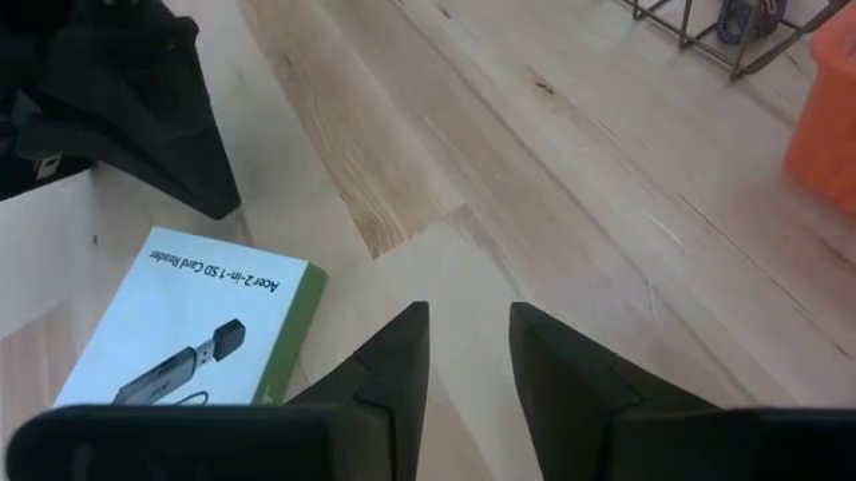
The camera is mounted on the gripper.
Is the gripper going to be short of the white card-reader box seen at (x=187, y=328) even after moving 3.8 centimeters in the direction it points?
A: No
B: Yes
B: Yes
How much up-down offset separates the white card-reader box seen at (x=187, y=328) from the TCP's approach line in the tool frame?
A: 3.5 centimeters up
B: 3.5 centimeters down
B: 3.5 centimeters down
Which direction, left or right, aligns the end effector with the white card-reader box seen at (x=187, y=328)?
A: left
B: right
A: left
